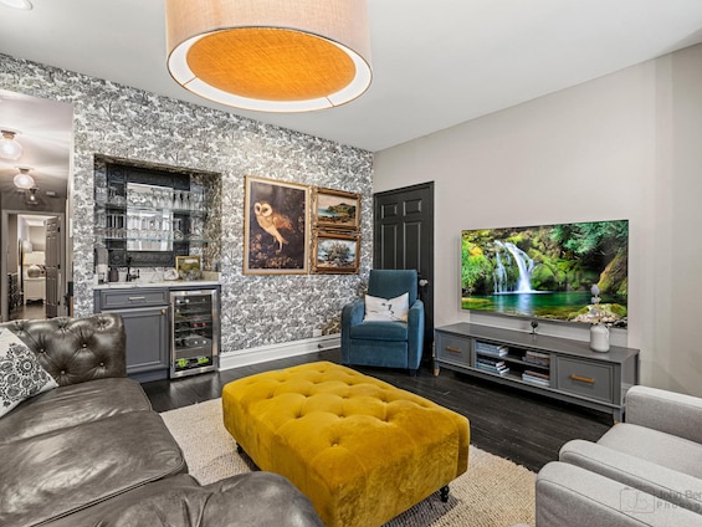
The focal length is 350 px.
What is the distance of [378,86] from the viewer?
10.7ft

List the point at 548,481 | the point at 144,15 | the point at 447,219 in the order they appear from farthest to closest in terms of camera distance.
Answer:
the point at 447,219 → the point at 144,15 → the point at 548,481

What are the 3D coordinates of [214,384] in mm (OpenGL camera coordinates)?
(-1300, -1158, -3404)

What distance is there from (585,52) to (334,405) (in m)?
3.13

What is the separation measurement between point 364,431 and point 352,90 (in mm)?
1475

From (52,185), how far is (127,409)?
201 centimetres

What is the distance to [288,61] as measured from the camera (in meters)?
1.43

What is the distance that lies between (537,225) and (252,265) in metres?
3.04

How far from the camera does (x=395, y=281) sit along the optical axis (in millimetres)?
4279

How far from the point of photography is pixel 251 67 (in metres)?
1.46

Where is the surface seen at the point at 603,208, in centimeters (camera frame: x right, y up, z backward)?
(217, 48, -298)

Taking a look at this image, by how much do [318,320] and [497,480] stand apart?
10.1 feet

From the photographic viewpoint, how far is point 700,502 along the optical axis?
33.0 inches

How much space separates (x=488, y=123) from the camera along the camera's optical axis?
3805 mm

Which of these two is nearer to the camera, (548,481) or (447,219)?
(548,481)

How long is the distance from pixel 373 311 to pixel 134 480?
312 cm

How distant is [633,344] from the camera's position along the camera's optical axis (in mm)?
2798

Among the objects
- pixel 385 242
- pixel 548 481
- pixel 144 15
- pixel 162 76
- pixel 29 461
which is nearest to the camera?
pixel 548 481

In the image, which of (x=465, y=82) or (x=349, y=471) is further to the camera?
(x=465, y=82)

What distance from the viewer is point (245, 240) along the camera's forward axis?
4047mm

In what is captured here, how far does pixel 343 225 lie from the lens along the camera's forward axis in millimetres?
4920

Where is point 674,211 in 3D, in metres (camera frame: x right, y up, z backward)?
(2.47, 0.39, -2.63)

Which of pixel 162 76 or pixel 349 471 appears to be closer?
pixel 349 471
